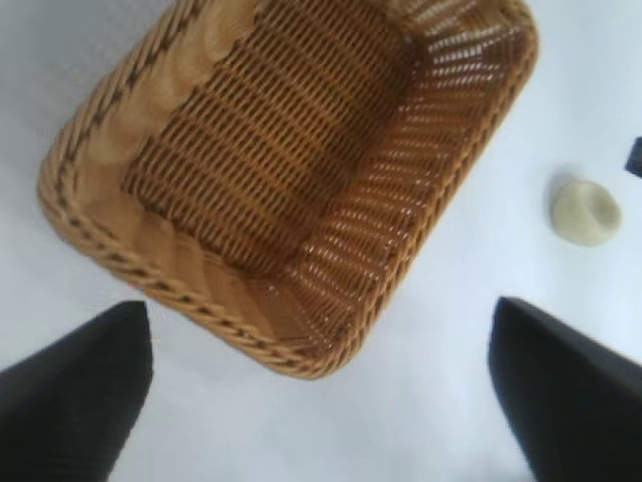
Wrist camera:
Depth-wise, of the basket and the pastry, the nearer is the basket.
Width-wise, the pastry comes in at 6.1 centimetres.
